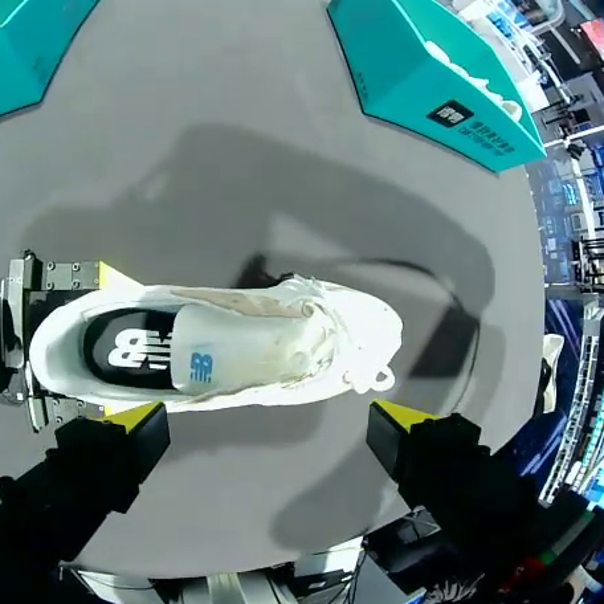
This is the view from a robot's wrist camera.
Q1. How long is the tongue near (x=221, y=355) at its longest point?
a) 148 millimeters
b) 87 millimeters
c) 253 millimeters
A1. b

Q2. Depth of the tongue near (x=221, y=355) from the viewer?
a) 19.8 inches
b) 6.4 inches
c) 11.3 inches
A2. b

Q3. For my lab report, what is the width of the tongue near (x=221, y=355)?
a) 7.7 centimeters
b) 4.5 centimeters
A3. b

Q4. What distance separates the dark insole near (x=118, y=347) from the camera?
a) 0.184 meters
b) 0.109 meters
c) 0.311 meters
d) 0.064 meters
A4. a

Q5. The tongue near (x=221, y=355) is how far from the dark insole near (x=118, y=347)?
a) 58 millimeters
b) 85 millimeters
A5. b

